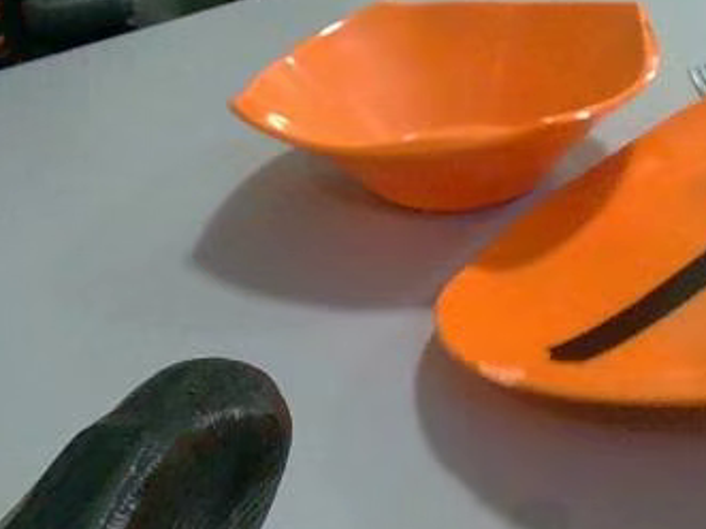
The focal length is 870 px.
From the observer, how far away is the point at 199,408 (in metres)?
0.084

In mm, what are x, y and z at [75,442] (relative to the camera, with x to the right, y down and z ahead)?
(-23, 15, 76)

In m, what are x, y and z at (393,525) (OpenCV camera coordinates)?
(0.011, 0.070, 0.228)

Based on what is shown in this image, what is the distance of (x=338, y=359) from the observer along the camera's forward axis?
0.298 metres

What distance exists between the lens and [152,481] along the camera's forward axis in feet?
0.234

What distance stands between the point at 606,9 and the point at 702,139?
95mm

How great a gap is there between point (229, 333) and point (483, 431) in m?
0.113

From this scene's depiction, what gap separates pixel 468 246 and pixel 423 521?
0.480ft

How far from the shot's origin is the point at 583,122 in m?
0.323

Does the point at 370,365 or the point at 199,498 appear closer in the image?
the point at 199,498

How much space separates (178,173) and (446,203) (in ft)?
0.520

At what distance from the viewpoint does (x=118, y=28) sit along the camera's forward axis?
83.0cm

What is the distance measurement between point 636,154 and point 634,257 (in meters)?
0.070

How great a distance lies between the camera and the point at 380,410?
0.270 metres

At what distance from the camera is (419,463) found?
0.809ft

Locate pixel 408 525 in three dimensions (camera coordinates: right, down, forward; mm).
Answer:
(15, 70, 227)

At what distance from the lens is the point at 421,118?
0.457 metres

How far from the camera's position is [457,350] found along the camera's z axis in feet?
0.857

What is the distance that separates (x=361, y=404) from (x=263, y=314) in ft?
0.238
